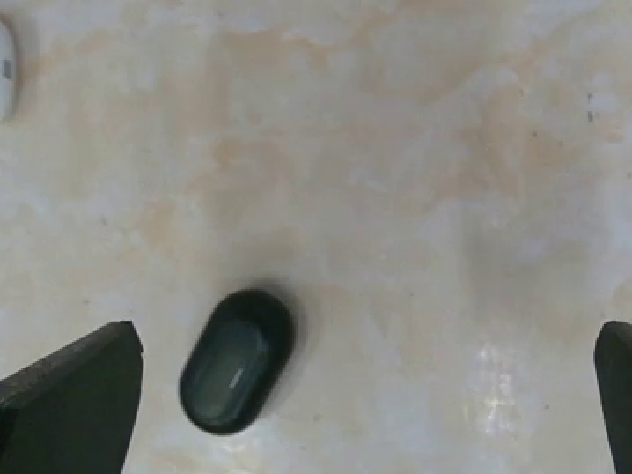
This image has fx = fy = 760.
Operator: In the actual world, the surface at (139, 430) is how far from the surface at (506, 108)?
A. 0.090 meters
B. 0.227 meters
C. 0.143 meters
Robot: B
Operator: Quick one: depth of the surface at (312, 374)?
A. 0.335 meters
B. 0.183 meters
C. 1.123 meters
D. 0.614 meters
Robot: A
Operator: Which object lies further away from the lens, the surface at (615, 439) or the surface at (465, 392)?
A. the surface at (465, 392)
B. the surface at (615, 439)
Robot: A
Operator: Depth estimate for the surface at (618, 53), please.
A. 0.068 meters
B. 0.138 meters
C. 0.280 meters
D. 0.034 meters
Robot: C
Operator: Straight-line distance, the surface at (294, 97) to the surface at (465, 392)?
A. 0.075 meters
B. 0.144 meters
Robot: B
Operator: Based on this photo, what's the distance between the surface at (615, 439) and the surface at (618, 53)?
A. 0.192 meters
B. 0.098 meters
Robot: A
